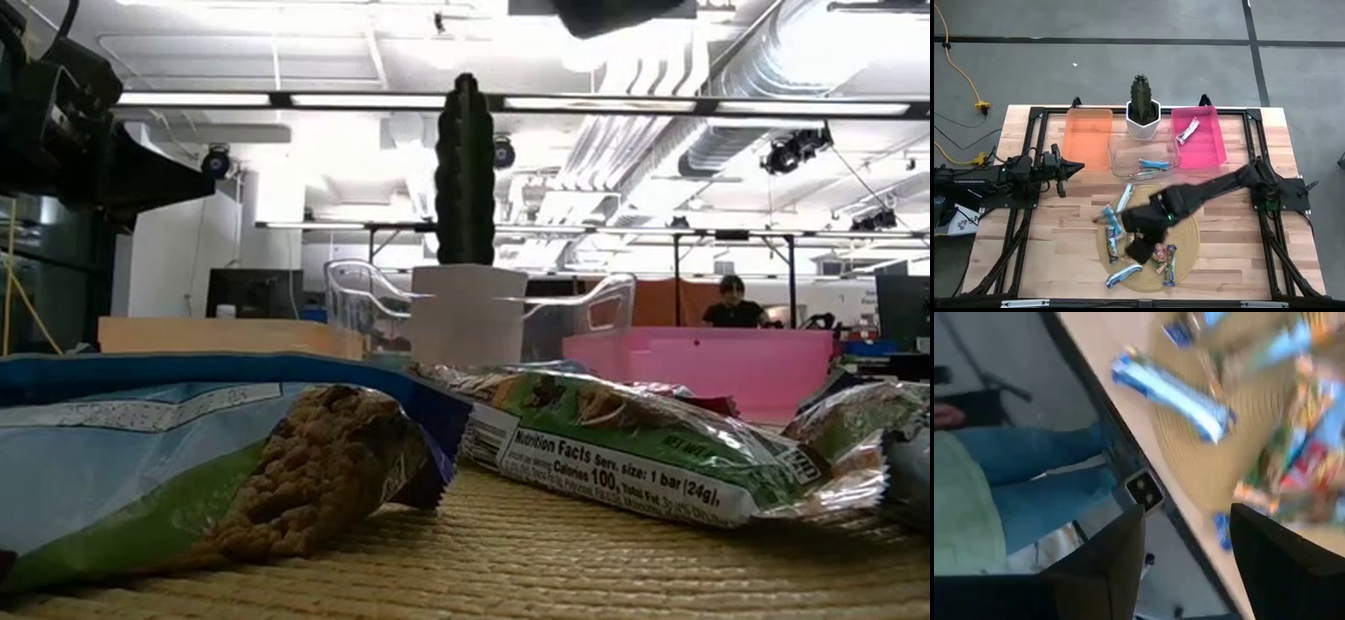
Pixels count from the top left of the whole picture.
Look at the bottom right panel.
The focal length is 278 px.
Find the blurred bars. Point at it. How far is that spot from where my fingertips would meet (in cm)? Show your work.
Where the fingertips would meet: pixel (1187, 513), depth ≈ 10.9 cm
Blurred bars: pixel (1173, 393), depth ≈ 25.8 cm
Forward = object depth - fingertip depth = 25.8 - 10.9 = 14.9 cm
Right of the fingertips ≈ 0.2 cm
Down from the fingertips ≈ -8.6 cm
Distance = √(forward² + right² + down²) = √(14.9² + 0.2² + (-8.6)²) = 17.2 cm
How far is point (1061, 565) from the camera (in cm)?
6.1
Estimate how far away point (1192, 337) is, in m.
0.25
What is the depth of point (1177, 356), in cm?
26.6
